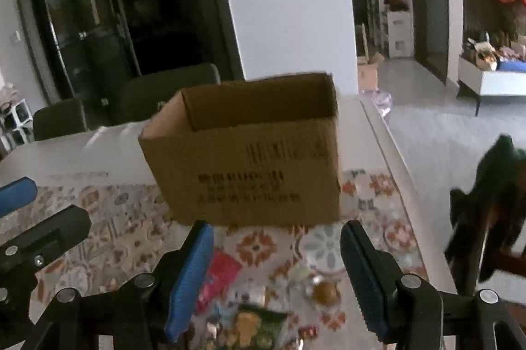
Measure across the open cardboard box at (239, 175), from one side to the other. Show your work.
Actual size ≈ 20.8 cm
Edges: (236, 81), (241, 227)
Apparent size = √((241 − 236)² + (227 − 81)²) = 146 px
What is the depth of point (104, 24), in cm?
140.5
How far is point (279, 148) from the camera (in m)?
0.285
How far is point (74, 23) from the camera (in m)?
1.395
